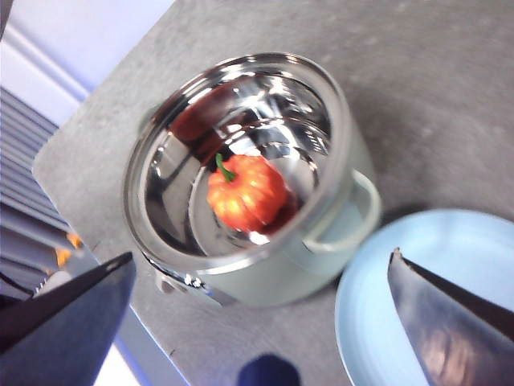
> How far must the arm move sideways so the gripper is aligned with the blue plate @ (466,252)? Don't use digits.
nineteen centimetres right
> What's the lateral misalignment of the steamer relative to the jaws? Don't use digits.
five centimetres right
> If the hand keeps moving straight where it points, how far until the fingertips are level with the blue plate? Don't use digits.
eighteen centimetres
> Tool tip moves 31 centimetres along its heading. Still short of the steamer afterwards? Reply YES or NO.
NO
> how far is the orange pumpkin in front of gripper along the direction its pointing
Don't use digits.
twenty-one centimetres
